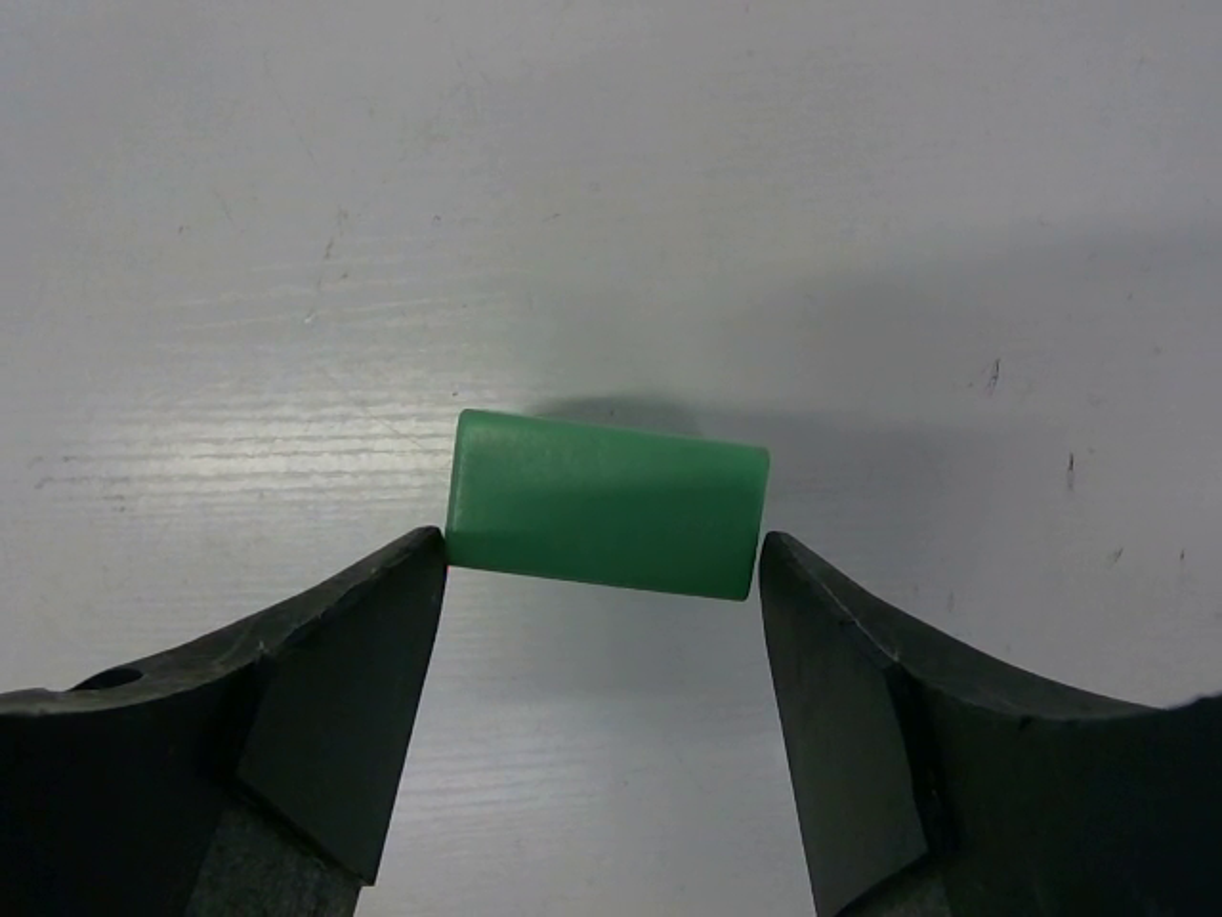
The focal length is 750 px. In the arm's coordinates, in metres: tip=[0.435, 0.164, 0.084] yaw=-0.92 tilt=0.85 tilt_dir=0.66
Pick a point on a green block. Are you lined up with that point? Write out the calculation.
Green block: at (554, 497)
Where the gripper would land if it went straight down: (598, 549)
Offset right in the image ≈ -0.009 m
Offset up in the image ≈ 0.010 m
Image right, in the arm's axes = (cos(yaw), sin(yaw)) = (cos(-0.92), sin(-0.92)) = (0.606, -0.796)
Image up, in the arm's axes = (-sin(yaw), cos(yaw)) = (0.796, 0.606)
Move = offset right * image right + offset up * image up = -0.009 * (0.606, -0.796) + 0.010 * (0.796, 0.606) = (0.003, 0.013) m
Target = tip + move = (0.435, 0.164) + (0.003, 0.013) = (0.438, 0.177) m
Length of the move = sqrt(0.003^2 + 0.013^2) = 0.013 m
Lined up (within 0.02 m)? 0.013 < 0.02, so yes
